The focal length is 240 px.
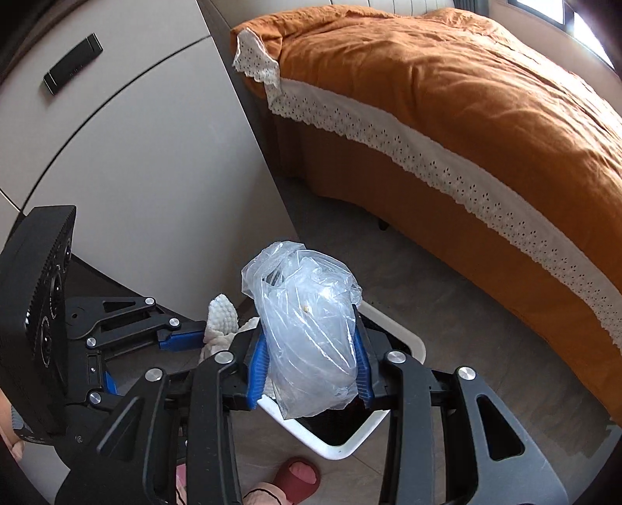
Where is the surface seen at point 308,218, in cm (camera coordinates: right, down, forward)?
(-0.5, -12.1, 77.4)

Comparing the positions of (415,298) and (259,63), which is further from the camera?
(415,298)

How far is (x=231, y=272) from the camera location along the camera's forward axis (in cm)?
49.8

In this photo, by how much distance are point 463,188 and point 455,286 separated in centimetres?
37.5

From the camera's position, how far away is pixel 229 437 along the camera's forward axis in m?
0.048

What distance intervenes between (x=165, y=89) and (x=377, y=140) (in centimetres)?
32.9

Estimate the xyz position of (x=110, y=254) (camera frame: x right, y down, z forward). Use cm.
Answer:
(-29.0, -0.1, 25.7)

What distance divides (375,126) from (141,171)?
35.4cm

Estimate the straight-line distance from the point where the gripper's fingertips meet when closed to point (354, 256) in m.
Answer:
0.566

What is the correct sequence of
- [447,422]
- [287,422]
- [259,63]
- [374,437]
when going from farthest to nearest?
[374,437], [259,63], [287,422], [447,422]

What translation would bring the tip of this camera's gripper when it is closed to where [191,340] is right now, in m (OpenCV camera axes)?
(-0.079, 0.020, 0.007)

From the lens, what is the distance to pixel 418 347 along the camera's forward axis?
275 mm

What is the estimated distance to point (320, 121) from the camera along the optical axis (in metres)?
0.399

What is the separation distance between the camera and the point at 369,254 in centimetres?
67.4

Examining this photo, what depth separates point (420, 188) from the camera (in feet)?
1.245

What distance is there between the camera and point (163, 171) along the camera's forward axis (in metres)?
0.267

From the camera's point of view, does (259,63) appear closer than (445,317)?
Yes

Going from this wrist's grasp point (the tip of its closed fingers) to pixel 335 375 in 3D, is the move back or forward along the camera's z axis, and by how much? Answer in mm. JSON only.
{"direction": "back", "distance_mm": 49}

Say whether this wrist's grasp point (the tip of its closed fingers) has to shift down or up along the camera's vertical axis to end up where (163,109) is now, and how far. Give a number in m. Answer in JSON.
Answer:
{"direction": "up", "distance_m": 0.217}

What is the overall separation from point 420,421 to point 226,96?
37.6 centimetres

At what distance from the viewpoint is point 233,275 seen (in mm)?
508

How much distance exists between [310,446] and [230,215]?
1.278ft

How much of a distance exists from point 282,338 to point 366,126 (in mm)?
372

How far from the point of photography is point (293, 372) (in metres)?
0.085

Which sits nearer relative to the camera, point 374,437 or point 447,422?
point 447,422

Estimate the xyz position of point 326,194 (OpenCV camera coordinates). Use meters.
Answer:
(0.045, -0.174, 0.663)

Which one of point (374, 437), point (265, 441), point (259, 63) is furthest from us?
point (265, 441)
